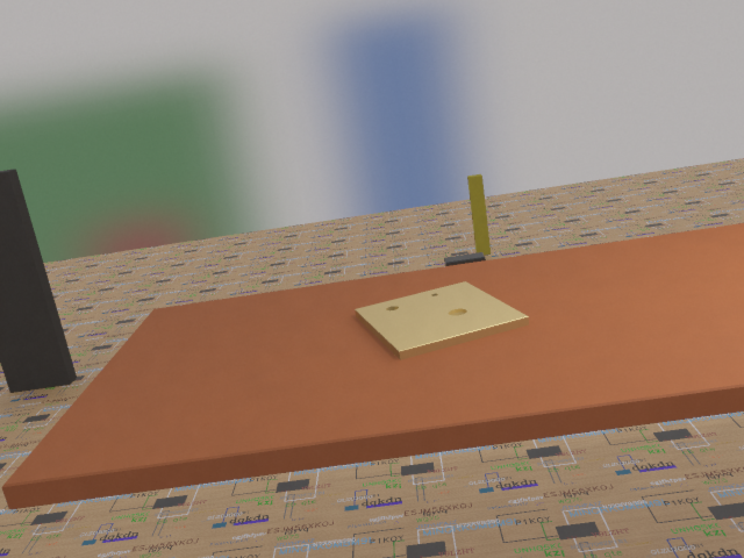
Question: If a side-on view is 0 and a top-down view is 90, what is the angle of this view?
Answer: 17°

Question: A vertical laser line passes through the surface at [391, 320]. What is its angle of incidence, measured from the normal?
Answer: 0°

